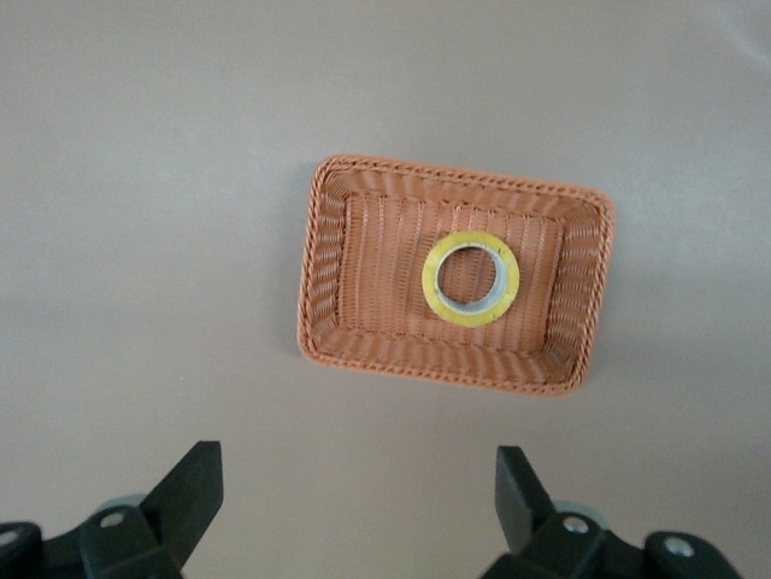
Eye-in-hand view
Robot self-check: advance 16 centimetres in gripper direction; still short of the tape located at x=486, y=310?
Yes.
Which way and how far, horizontally and vertically, to line the fingers up with the tape located at x=486, y=310 in centimeters? Don't use digits.
Right: twelve centimetres, then up: one centimetre.
